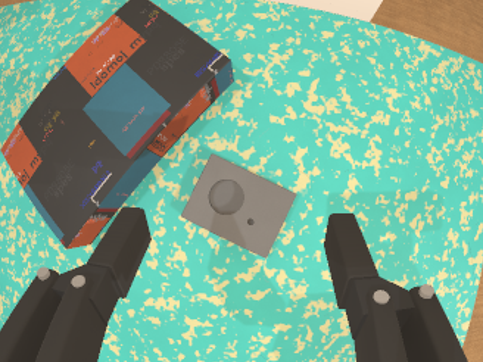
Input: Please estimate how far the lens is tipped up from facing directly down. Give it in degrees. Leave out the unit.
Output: 5
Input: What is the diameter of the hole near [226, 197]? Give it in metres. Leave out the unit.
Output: 0.024
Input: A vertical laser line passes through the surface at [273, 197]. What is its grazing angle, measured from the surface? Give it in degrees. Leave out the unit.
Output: 90
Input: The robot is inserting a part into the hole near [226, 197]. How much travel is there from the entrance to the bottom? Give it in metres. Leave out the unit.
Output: 0.007
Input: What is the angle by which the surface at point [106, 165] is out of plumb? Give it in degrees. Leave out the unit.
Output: 90
